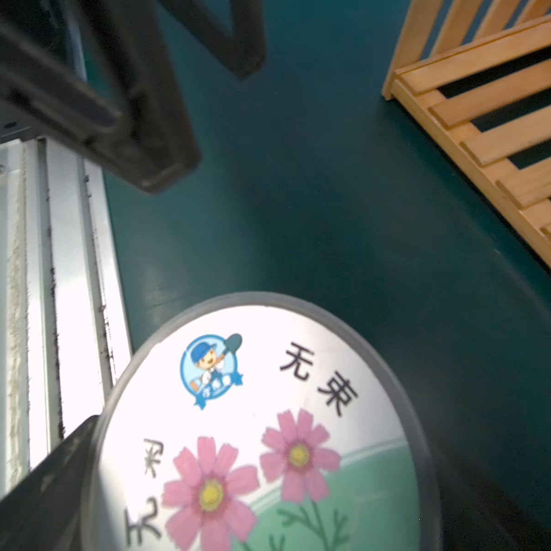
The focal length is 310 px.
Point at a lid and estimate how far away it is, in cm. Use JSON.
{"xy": [260, 446], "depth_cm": 7.7}
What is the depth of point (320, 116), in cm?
24.3
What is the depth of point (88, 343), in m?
0.181
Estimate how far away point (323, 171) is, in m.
0.221
